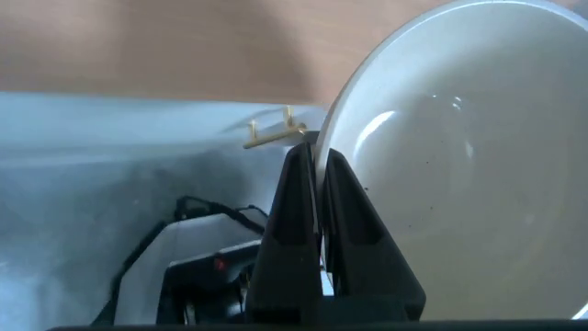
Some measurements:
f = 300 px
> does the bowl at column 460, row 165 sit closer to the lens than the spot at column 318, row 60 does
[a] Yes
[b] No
[a]
